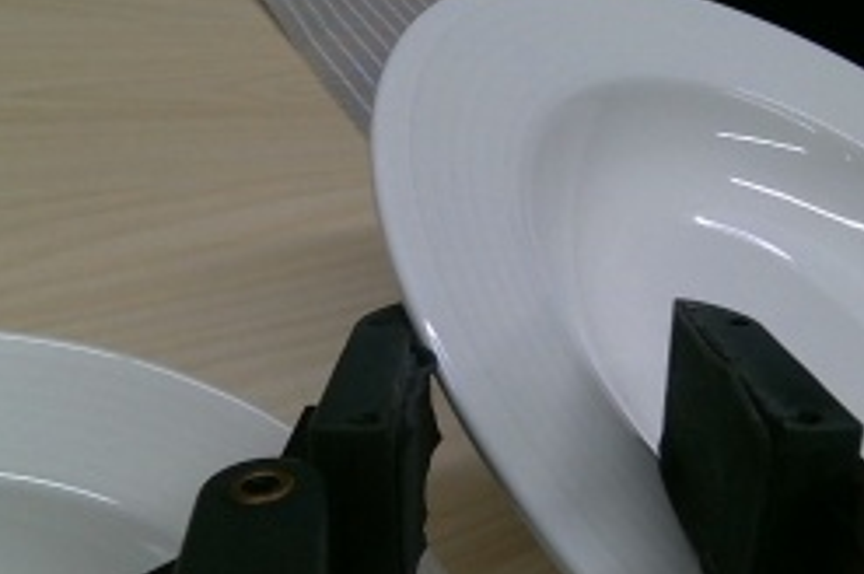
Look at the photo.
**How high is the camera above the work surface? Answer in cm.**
18.4 centimeters

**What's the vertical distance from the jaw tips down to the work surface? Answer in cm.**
10.7 centimeters

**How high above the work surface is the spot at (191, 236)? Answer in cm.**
0.0 centimeters

